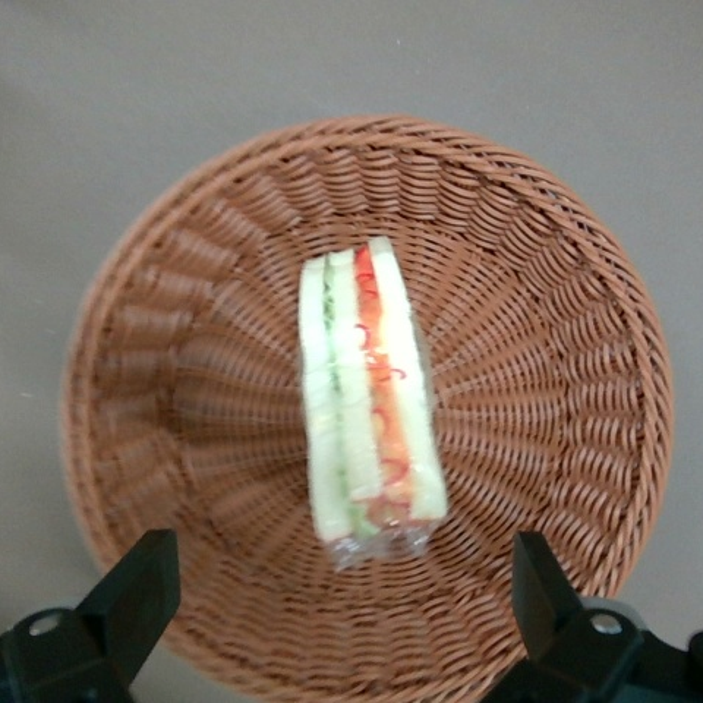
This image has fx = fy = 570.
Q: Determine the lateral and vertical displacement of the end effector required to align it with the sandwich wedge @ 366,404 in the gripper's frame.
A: 0.003 m to the right, then 0.026 m up
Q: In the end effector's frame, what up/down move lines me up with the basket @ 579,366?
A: 0.024 m up
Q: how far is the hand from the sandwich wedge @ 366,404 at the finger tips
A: 0.064 m
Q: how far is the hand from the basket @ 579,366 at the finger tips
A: 0.186 m
